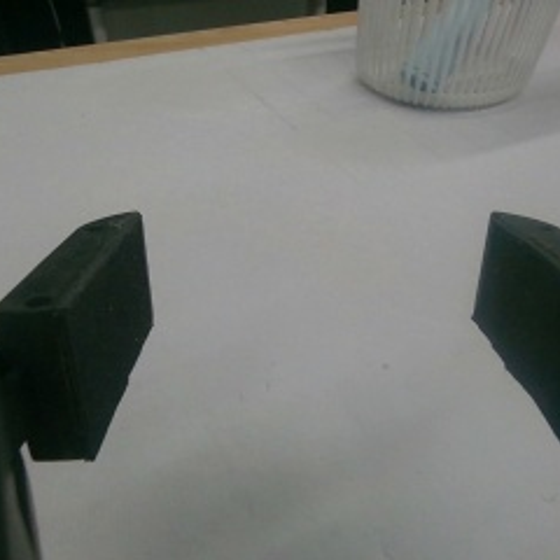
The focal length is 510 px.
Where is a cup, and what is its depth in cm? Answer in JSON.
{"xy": [446, 52], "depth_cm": 30.6}
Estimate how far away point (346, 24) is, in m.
0.483
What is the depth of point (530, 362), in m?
0.096
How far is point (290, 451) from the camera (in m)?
0.153
